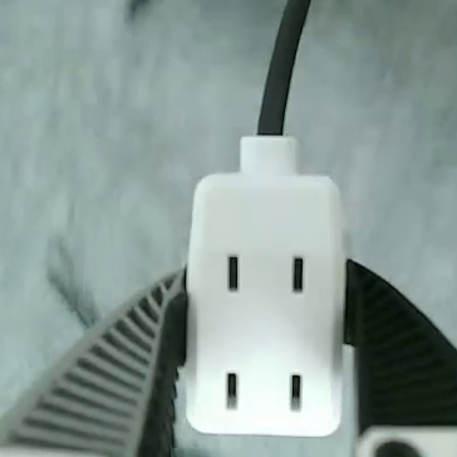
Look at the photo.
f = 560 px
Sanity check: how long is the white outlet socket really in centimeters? 6.2
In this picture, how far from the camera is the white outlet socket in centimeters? 11.6
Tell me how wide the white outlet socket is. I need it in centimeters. 3.3
